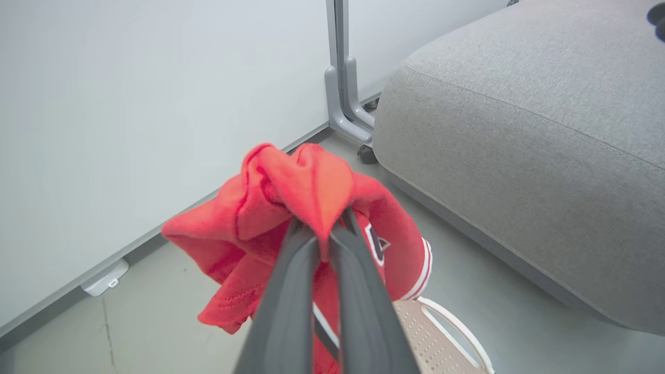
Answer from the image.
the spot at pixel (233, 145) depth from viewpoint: 61 centimeters
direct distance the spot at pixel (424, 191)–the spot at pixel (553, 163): 23 centimeters
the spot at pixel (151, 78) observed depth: 43 centimeters
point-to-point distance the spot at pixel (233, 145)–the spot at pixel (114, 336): 47 centimeters
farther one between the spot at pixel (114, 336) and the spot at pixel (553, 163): the spot at pixel (114, 336)
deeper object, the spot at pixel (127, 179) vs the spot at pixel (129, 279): the spot at pixel (129, 279)
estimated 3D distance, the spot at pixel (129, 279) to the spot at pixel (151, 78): 46 centimeters
